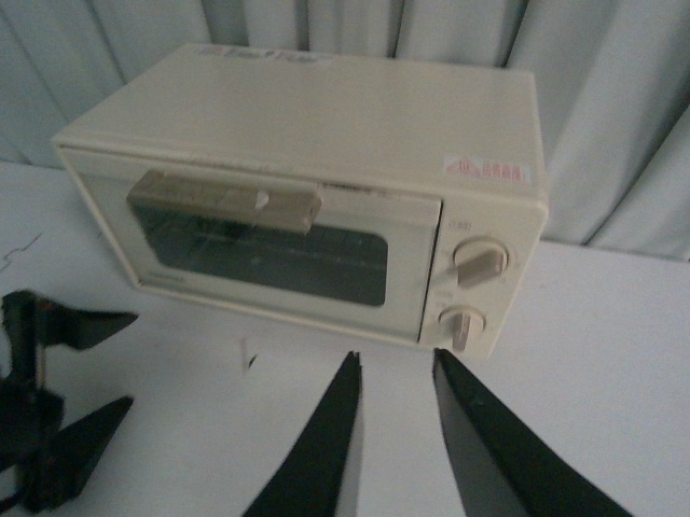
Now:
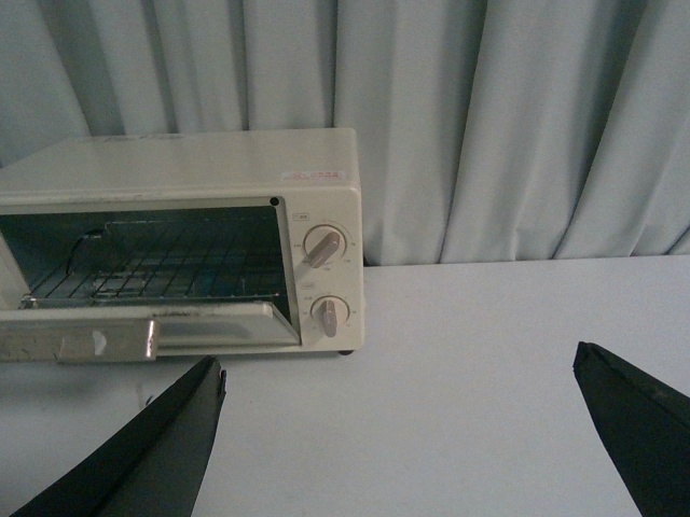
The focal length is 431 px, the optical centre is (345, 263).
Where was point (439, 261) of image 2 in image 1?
[587, 242]
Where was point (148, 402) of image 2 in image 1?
[253, 360]
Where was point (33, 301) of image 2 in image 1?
[146, 244]
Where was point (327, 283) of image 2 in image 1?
[468, 296]
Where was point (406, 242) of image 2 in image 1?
[555, 217]
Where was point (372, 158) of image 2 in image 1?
[547, 116]
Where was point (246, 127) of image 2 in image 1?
[392, 52]
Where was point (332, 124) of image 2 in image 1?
[506, 62]
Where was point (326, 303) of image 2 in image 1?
[461, 316]
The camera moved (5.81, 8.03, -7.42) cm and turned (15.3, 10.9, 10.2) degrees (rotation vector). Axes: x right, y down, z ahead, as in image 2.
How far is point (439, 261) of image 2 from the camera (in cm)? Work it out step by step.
In image 1: (587, 242)
Lens distortion: small
Corrected for the turn = (587, 242) rotated by (-15.3, -10.9, -10.2) degrees = (493, 322)
Shift in y = 322 − 261 = 61 px
Pixels from centre = 322 − 263 = 59 px
Depth = (focal length × move down − pixels from centre × move ahead) / shift = (431 × 8.03 − 59 × (-7.42)) / 61 = (3460.93 − (-437.78)) / 61 = 3898.71 / 61 = 63.9 cm
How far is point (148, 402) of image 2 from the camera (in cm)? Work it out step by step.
In image 1: (253, 360)
Lens distortion: small
Corrected for the turn = (253, 360) rotated by (-15.3, -10.9, -10.2) degrees = (180, 529)
Shift in y = 529 − 402 = 127 px
Pixels from centre = 529 − 263 = 266 px
Depth = (focal length × move down − pixels from centre × move ahead) / shift = (431 × 8.03 − 266 × (-7.42)) / 127 = (3460.93 − (-1973.72)) / 127 = 5434.65 / 127 = 42.8 cm
